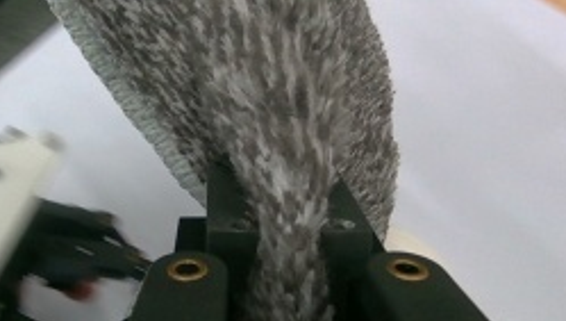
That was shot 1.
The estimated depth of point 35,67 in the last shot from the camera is 0.381 metres.
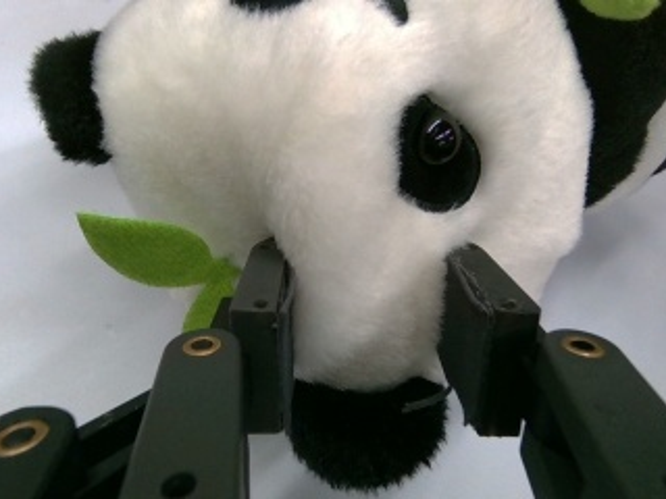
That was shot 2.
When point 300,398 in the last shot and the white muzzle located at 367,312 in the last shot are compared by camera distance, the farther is point 300,398 in the last shot.
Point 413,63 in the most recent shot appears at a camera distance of 0.096 metres.
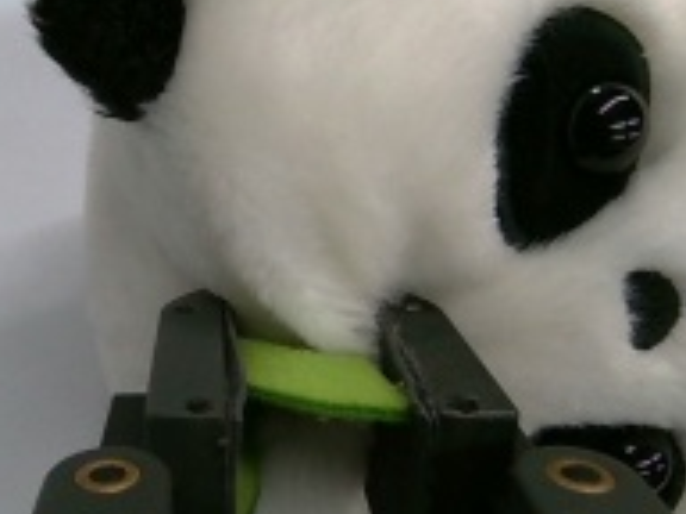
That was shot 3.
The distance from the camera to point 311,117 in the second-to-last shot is 0.093 metres.
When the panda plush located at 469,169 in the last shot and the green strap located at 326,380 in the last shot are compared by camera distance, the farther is the panda plush.
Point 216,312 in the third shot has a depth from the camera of 0.095 metres.
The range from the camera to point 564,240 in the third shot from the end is 0.279 metres.
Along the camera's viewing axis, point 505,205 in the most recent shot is 0.110 metres out.
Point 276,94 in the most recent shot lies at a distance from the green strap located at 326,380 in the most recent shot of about 0.040 metres.
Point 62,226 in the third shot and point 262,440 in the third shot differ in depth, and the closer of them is point 262,440 in the third shot.
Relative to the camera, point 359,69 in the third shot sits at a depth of 0.106 metres.
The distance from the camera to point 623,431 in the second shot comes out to 0.054 metres.
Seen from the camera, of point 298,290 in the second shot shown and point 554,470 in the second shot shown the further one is point 298,290 in the second shot shown.
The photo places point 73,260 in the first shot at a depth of 0.211 metres.
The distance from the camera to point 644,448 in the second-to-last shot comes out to 0.051 metres.
